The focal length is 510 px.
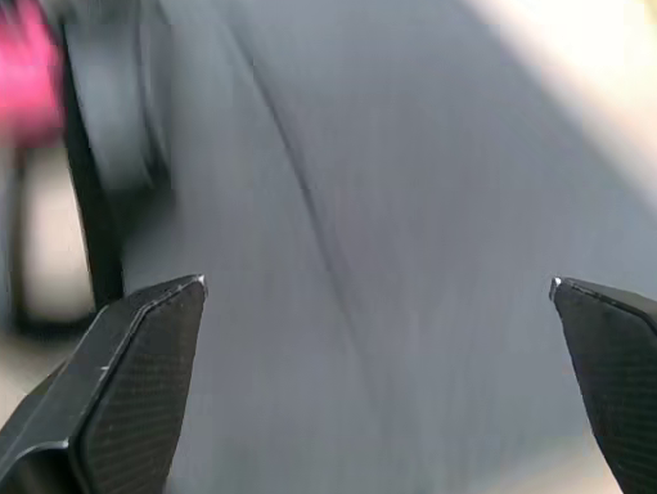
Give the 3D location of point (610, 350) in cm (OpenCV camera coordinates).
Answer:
(4.6, 1.7, 8.1)

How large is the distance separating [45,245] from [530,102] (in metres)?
0.260

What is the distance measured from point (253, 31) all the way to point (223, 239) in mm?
150

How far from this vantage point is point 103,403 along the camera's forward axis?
0.198 ft

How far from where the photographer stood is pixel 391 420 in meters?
0.166

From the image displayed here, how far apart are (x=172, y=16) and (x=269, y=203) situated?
0.151m

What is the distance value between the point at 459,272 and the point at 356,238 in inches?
1.72

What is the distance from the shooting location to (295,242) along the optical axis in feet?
0.661

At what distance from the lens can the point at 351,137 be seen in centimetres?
24.2

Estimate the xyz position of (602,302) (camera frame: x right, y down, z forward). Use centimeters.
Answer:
(4.7, 1.0, 8.5)

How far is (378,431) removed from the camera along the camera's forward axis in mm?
164

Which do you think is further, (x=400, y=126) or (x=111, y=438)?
(x=400, y=126)

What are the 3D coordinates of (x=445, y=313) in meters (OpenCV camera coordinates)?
(0.045, 0.025, 0.190)

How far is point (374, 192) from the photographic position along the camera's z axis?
0.222 m

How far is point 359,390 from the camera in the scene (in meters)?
0.170

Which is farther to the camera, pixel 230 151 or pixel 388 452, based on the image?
pixel 230 151

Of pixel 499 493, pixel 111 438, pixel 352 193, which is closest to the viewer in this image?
pixel 111 438

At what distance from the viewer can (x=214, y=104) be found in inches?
9.62

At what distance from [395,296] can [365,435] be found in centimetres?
5.3

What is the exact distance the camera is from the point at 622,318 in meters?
0.078

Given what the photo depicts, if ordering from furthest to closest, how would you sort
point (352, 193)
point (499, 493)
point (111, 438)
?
point (352, 193)
point (499, 493)
point (111, 438)

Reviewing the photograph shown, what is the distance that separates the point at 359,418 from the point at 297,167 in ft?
0.367

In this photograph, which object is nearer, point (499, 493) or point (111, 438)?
point (111, 438)
